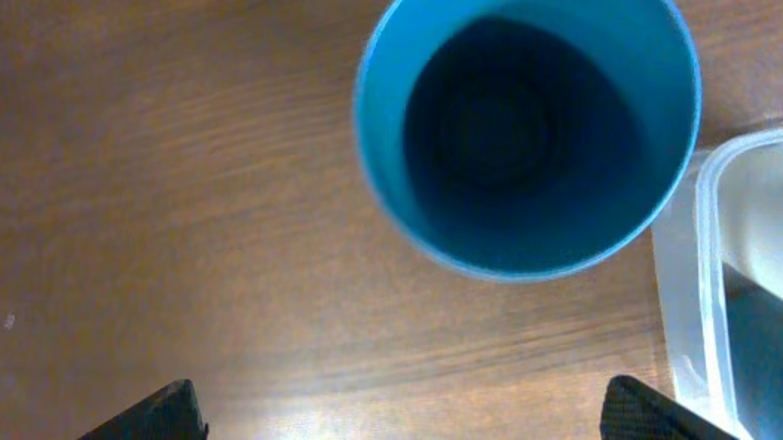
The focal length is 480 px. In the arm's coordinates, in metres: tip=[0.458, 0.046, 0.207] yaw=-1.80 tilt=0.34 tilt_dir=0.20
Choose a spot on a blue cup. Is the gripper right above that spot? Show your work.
Blue cup: pixel (572, 177)
Spot straight below the gripper: (454, 235)
Offset right in the image ~ 0.053 m
Offset up in the image ~ 0.041 m
Image right, in the arm's axes = (cos(yaw), sin(yaw)) = (cos(-1.80), sin(-1.80)) = (-0.227, -0.974)
Image up, in the arm's axes = (-sin(yaw), cos(yaw)) = (0.974, -0.227)
Move = offset right * image right + offset up * image up = 0.053 * (-0.227, -0.974) + 0.041 * (0.974, -0.227) = (0.028, -0.061) m
New position = tip + move = (0.458, 0.046) + (0.028, -0.061) = (0.486, -0.015) m
Length of the move = sqrt(0.028**2 + (-0.061)**2) = 0.067 m
Lined up (within 0.02 m)? 0.067 >= 0.02, so no
